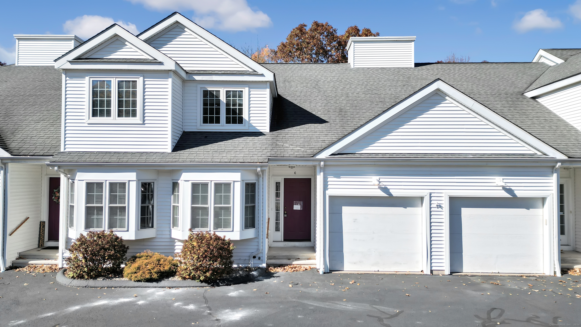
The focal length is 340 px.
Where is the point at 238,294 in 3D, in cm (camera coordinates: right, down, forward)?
(-126, 313, 823)

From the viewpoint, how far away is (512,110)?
40.9 feet

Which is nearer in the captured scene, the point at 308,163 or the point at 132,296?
the point at 132,296

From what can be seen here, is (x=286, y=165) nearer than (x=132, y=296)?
No

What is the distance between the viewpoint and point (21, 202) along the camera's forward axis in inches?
425

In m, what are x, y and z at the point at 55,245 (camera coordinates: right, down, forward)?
(-7.94, 2.76, 11.59)

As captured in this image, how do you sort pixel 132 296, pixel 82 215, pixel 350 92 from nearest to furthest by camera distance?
pixel 132 296 < pixel 82 215 < pixel 350 92

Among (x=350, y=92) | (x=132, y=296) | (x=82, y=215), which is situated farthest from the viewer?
(x=350, y=92)

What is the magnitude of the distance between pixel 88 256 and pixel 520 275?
11.9 metres

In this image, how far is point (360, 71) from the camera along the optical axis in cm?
1524

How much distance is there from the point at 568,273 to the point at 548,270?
74 cm

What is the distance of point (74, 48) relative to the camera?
10.1 m

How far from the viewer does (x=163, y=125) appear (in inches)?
408

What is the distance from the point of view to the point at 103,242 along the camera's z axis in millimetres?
9125

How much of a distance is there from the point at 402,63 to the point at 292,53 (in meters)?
18.3

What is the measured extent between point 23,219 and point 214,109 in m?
6.93

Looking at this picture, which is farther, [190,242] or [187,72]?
[187,72]

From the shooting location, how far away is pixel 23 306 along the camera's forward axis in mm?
7461

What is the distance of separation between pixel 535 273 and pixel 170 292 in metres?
10.1

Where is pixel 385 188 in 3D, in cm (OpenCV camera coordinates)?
(277, 73, 1002)

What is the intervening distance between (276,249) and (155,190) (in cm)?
434

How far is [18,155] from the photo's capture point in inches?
393

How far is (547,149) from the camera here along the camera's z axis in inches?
384
